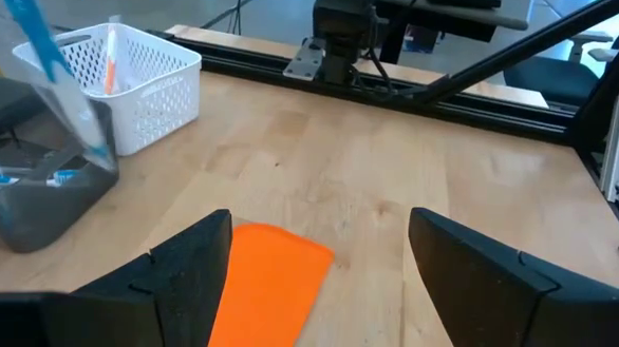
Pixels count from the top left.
What forward distance along the approach axis separates the fingertips from the grey bin at <32, 205>?
=> Close to 6 inches.
Compared with the jaws, is the grey bin at <32, 205> on the left or the right?
=> My answer: left.
